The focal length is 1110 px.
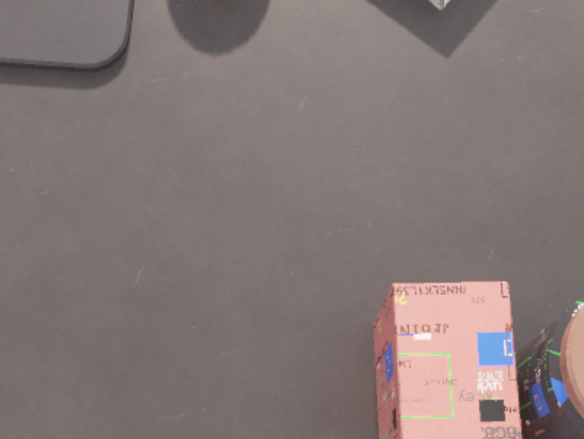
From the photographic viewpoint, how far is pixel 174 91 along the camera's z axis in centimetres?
71.5

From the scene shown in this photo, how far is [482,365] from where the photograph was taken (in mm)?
569

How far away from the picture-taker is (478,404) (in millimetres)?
562

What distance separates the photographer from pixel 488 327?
575mm

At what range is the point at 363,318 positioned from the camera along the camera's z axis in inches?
26.47

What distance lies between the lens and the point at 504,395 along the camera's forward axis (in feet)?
1.85

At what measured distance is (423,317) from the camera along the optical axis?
1.889 ft

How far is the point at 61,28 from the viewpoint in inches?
28.17
